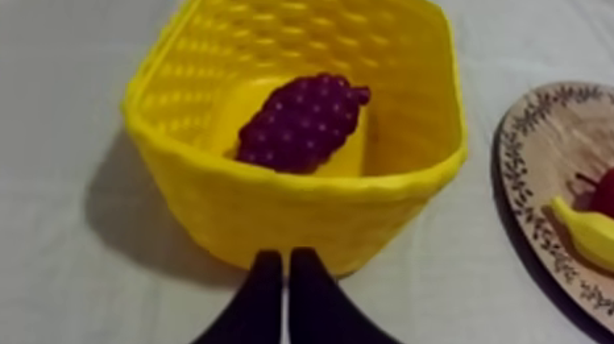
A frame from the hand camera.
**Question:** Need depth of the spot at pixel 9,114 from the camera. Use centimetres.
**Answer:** 40.4

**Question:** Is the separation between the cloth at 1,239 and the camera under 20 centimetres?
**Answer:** No.

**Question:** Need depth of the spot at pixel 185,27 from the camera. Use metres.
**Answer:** 0.345

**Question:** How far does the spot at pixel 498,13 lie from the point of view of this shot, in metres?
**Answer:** 0.609

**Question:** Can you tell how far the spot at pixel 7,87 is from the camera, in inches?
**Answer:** 16.8

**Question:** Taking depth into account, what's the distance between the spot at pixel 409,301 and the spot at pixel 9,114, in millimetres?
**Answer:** 372

